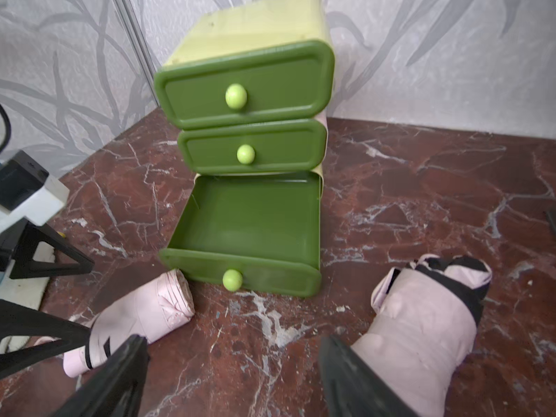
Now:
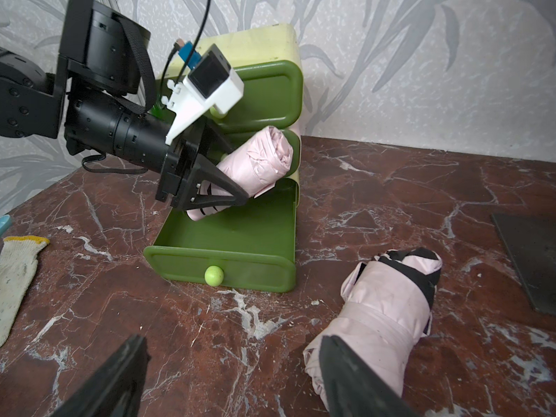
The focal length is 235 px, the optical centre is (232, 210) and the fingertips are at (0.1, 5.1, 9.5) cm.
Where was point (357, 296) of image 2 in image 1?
[391, 310]
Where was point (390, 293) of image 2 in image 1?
[432, 310]
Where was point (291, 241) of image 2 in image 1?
[315, 244]
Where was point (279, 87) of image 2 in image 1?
[305, 72]
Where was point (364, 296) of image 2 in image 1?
[400, 311]
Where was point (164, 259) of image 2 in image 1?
[179, 260]
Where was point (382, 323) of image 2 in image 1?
[421, 345]
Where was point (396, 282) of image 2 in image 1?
[438, 298]
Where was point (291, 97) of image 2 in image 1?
[320, 82]
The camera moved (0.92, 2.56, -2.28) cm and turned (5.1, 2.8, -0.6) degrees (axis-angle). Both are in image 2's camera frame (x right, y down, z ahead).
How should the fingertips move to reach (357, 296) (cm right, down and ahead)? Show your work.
Same point in image 1: (391, 310)
Lens distortion: small
With the camera's turn undone = (391, 310) rotated by (-5.1, -2.8, 0.6) degrees = (380, 334)
Shift in y = 334 - 296 = 38 px
Pixels from centre = 334 - 210 = 124 px
Depth = (focal length · move down - pixels from centre · move ahead) / shift = (235 · 2.56 - 124 · (-2.28)) / 38 = (601.6 - (-282.72)) / 38 = 884.32 / 38 = 23.3 cm
Right of the camera ≈ 12.4 cm
Down from the camera ≈ 8.0 cm
From the fingertips = (right, down, depth) - fingertips = (12.4, 8.0, 23.3) - (0.1, 5.1, 9.5) = (12.3, 2.9, 13.8) cm
Between the fingers? no
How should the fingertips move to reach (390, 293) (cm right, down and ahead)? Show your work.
Same point in image 1: (432, 310)
Lens distortion: small
With the camera's turn undone = (432, 310) rotated by (-5.1, -2.8, 0.6) degrees = (420, 333)
Shift in y = 333 - 293 = 40 px
Pixels from centre = 333 - 210 = 123 px
Depth = (focal length · move down - pixels from centre · move ahead) / shift = (235 · 2.56 - 123 · (-2.28)) / 40 = (601.6 - (-280.44)) / 40 = 882.04 / 40 = 22.1 cm
Right of the camera ≈ 14.9 cm
Down from the camera ≈ 7.3 cm
From the fingertips = (right, down, depth) - fingertips = (14.9, 7.3, 22.1) - (0.1, 5.1, 9.5) = (14.8, 2.2, 12.6) cm
Between the fingers? no
